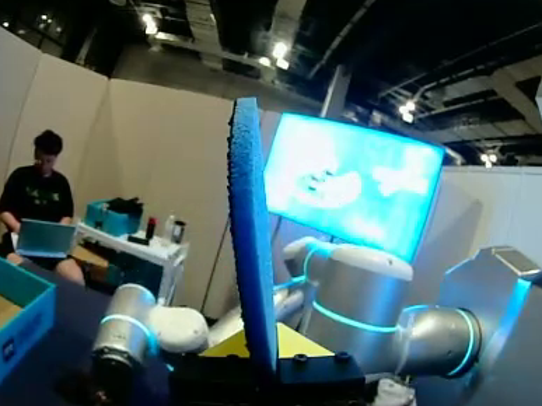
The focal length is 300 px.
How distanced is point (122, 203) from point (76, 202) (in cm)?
98.4

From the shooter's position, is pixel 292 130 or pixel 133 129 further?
pixel 133 129

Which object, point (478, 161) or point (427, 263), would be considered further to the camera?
point (478, 161)

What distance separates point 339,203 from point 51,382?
1583mm

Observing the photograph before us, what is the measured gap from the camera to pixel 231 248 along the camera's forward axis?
2.339 metres

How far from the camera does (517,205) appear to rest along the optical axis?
206.0cm

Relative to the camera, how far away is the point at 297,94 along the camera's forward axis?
6115 millimetres

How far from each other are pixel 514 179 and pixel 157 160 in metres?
3.342

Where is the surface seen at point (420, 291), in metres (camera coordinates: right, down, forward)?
(1.403, 0.822, 2.431)

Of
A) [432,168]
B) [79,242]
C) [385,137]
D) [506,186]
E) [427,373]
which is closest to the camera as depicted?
[427,373]

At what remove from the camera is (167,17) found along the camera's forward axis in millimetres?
4797

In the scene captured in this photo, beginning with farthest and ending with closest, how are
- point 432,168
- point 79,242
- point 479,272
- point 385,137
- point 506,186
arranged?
1. point 506,186
2. point 79,242
3. point 385,137
4. point 432,168
5. point 479,272

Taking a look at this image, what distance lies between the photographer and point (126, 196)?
2.413m

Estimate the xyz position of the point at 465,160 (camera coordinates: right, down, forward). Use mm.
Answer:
(4516, -1023, 5769)

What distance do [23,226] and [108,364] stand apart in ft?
4.312

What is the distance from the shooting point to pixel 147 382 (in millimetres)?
636

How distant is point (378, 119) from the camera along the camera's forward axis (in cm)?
600.8

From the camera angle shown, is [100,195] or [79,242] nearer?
[79,242]

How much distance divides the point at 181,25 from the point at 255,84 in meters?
2.068

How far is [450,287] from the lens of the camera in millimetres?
487

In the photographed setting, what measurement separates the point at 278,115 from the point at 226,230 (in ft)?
3.284

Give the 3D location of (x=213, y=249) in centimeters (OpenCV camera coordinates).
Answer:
(-46.5, 37.9, 235.1)

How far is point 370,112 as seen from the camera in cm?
601.0
